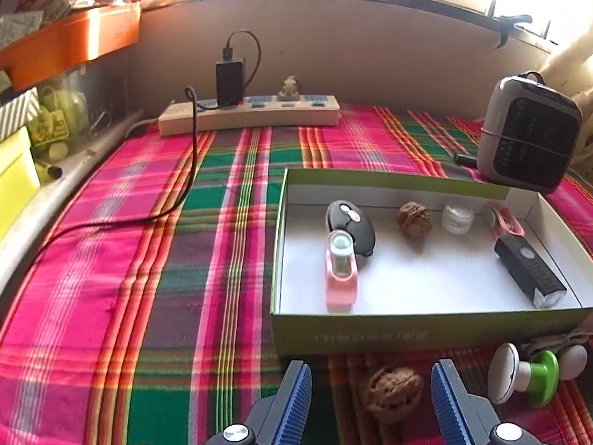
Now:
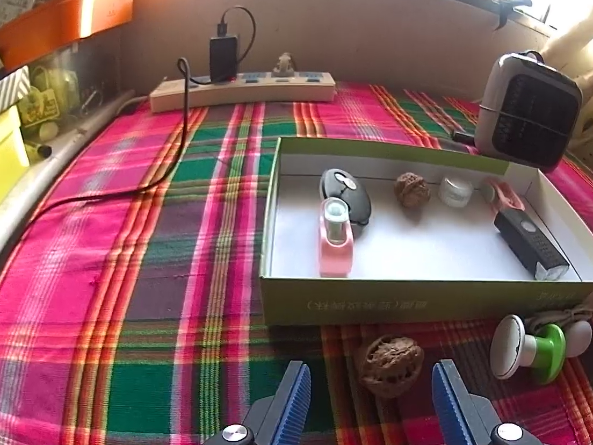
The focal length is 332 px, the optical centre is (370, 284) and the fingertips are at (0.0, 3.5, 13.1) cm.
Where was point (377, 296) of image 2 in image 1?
[380, 328]
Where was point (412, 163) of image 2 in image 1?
[415, 192]
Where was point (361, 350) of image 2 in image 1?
[365, 379]
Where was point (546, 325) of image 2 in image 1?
[541, 351]
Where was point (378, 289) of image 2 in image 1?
[381, 322]
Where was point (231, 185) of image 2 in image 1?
[240, 214]
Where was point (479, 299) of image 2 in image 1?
[477, 328]
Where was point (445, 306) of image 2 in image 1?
[444, 336]
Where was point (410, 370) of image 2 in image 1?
[411, 397]
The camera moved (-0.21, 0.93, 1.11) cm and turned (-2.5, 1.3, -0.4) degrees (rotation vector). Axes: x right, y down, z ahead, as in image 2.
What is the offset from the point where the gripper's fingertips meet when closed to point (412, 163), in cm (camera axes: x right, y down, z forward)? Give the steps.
Match in image 1: (415, 192)
Lens distortion: too large to triangulate
Depth: about 26.0 cm
Right of the camera: about 3.5 cm
Down from the camera: about -10.0 cm
Offset = (right, down, depth) - fingertips = (3.5, -10.0, 26.0) - (0.0, 3.5, 13.1) = (3.5, -13.5, 12.9) cm
Between the fingers? no
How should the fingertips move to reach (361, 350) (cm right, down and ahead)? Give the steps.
Match in image 1: (365, 379)
Lens distortion: too large to triangulate
Depth: about 14.7 cm
Right of the camera = (x - centre x) * depth / focal length = (361 - 370) * 14.7 / 332 = -0.4 cm
Down from the camera = (y - centre y) * depth / focal length = (350 - 284) * 14.7 / 332 = 2.9 cm
Offset = (right, down, depth) - fingertips = (-0.4, 2.9, 14.7) - (0.0, 3.5, 13.1) = (-0.4, -0.6, 1.6) cm
Between the fingers? no
